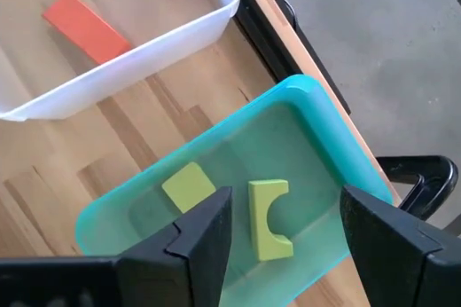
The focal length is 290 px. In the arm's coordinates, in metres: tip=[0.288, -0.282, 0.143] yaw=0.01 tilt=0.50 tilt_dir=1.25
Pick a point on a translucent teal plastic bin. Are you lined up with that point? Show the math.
Translucent teal plastic bin: pixel (285, 139)
Where the gripper would land: (248, 187)
Gap right in the image ≈ 0.037 m
Gap up in the image ≈ 0.044 m
Image right, in the arm's axes = (cos(yaw), sin(yaw)) = (cos(0.01), sin(0.01)) = (1.000, 0.010)
Image up, in the arm's axes = (-sin(yaw), cos(yaw)) = (-0.010, 1.000)
Move = gap right × image right + gap up × image up = 0.037 × (1.000, 0.010) + 0.044 × (-0.010, 1.000) = (0.037, 0.044) m
Goal = tip + move = (0.288, -0.282) + (0.037, 0.044) = (0.325, -0.238) m
Length of the move = √(0.037² + 0.044²) = 0.057 m
Lined up (within 0.02 m)? 0.057 ≥ 0.02, so no
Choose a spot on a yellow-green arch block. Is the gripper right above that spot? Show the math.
Yellow-green arch block: pixel (271, 245)
Where the gripper would land: (248, 187)
Gap right in the image ≈ 0.020 m
Gap up in the image ≈ -0.046 m
Image right, in the arm's axes = (cos(yaw), sin(yaw)) = (cos(0.01), sin(0.01)) = (1.000, 0.010)
Image up, in the arm's axes = (-sin(yaw), cos(yaw)) = (-0.010, 1.000)
Move = gap right × image right + gap up × image up = 0.020 × (1.000, 0.010) + (-0.046) × (-0.010, 1.000) = (0.020, -0.046) m
Goal = tip + move = (0.288, -0.282) + (0.020, -0.046) = (0.308, -0.328) m
Length of the move = √(0.020² + (-0.046)²) = 0.050 m
Lined up (within 0.02 m)? 0.050 ≥ 0.02, so no
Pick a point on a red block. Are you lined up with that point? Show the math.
Red block: pixel (68, 14)
Where the gripper would land: (248, 187)
Gap right in the image ≈ -0.142 m
Gap up in the image ≈ 0.133 m
Image right, in the arm's axes = (cos(yaw), sin(yaw)) = (cos(0.01), sin(0.01)) = (1.000, 0.010)
Image up, in the arm's axes = (-sin(yaw), cos(yaw)) = (-0.010, 1.000)
Move = gap right × image right + gap up × image up = -0.142 × (1.000, 0.010) + 0.133 × (-0.010, 1.000) = (-0.143, 0.132) m
Goal = tip + move = (0.288, -0.282) + (-0.143, 0.132) = (0.145, -0.150) m
Length of the move = √((-0.143)² + 0.132²) = 0.195 m
Lined up (within 0.02 m)? 0.195 ≥ 0.02, so no
